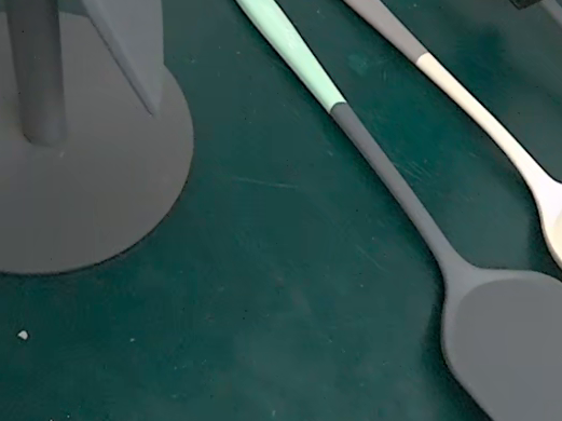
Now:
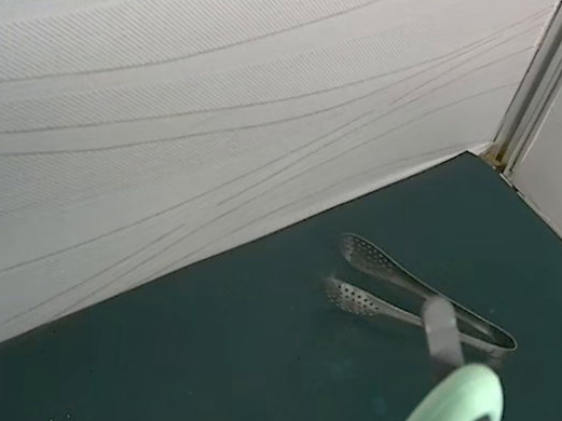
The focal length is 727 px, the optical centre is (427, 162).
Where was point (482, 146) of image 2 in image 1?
out of view
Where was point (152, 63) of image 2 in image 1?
out of view
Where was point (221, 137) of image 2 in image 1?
out of view
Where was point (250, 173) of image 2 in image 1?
out of view
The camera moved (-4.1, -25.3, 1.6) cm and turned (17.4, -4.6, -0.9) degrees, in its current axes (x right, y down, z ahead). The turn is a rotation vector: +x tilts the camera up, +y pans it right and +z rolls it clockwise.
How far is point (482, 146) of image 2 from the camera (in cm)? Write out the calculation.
Same point in image 1: out of view, so can't triangulate
Depth by eye ≈ 84.7 cm
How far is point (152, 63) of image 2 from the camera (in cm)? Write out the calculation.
Same point in image 1: out of view, so can't triangulate
Depth by eye ≈ 45.2 cm
